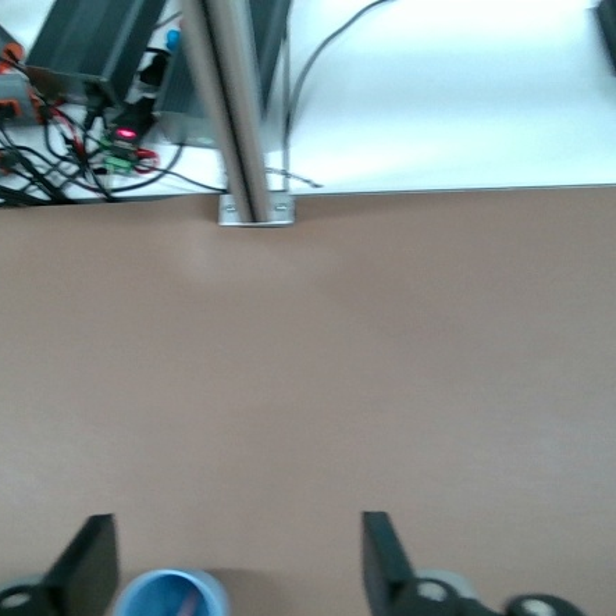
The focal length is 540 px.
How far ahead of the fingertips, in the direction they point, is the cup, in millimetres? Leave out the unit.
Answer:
256
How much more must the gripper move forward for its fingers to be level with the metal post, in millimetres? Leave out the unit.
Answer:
234
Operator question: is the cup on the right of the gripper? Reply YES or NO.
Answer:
NO.
